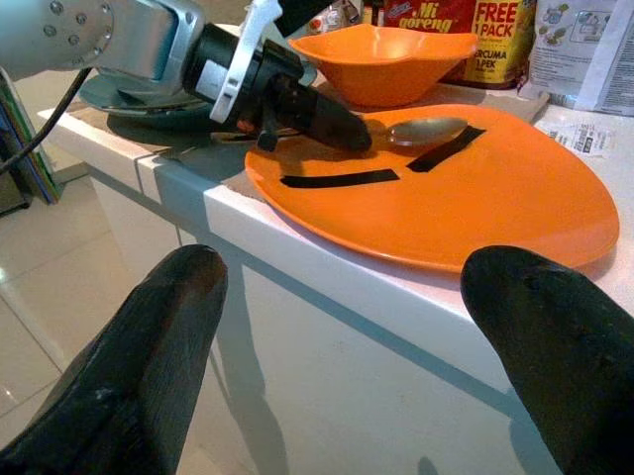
The distance between the lens and the spot at pixel (174, 277) is 0.080m.
The 3D distance between the spot at pixel (367, 422) and the spot at pixel (189, 381) comes to 0.264m.
The camera is separated from the spot at pixel (409, 193) by 0.254m.
The camera sees the spot at pixel (367, 422) at a depth of 0.306m.
Relative to the camera, the spot at pixel (369, 163) sits at a depth of 0.286m.
The range from the camera to the spot at pixel (527, 183) is 0.253m.
Going straight from the spot at pixel (428, 368) to the spot at pixel (174, 277) covers 0.177m.
